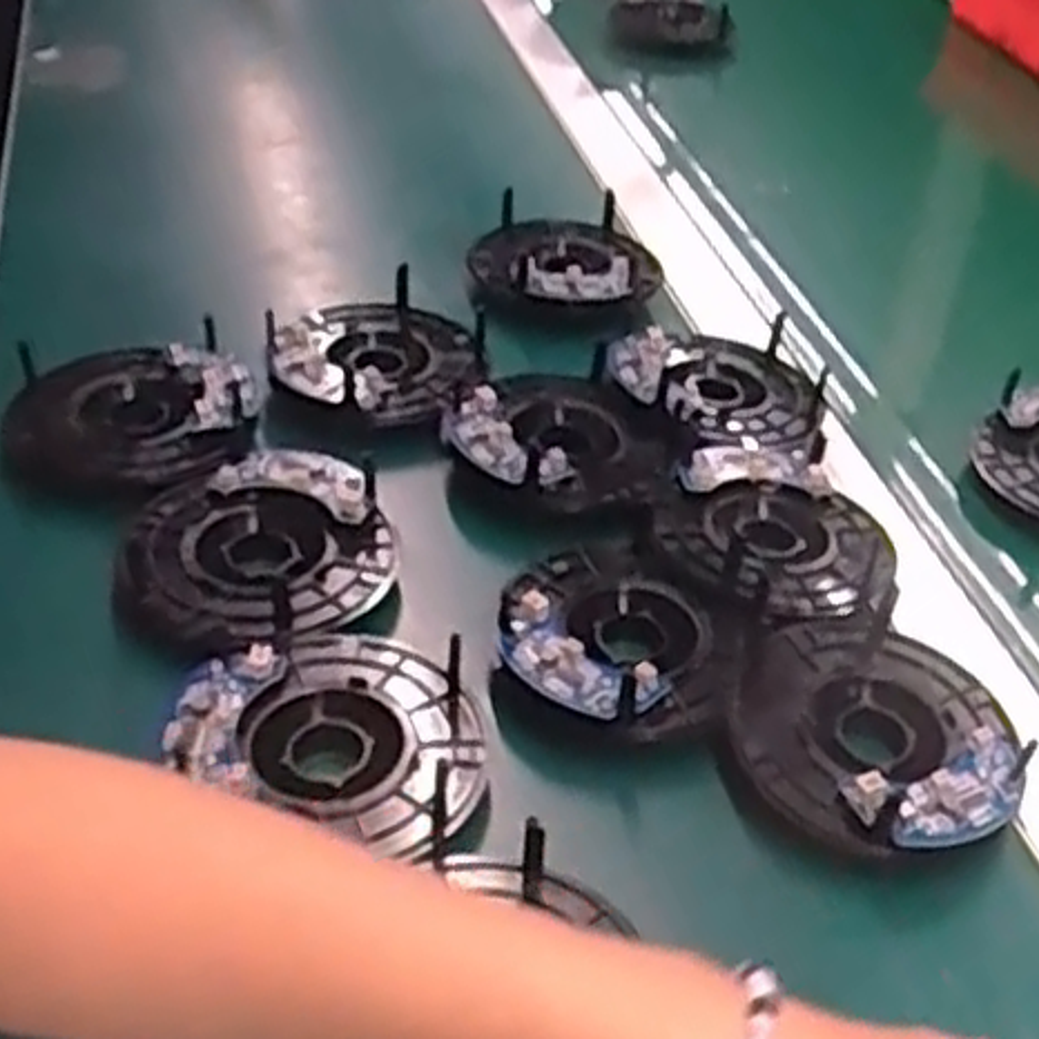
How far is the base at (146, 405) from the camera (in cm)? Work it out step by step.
Edges: (0, 437), (260, 400)
Real span: about 11.0 cm
Apparent span = sqrt((260 - 0)^2 + (437 - 400)^2) = 263 px
Focal length: about 1360 px
Distance from the camera = focal length * real span / apparent span = 1360 * 11.0 / 263 = 56.9 cm
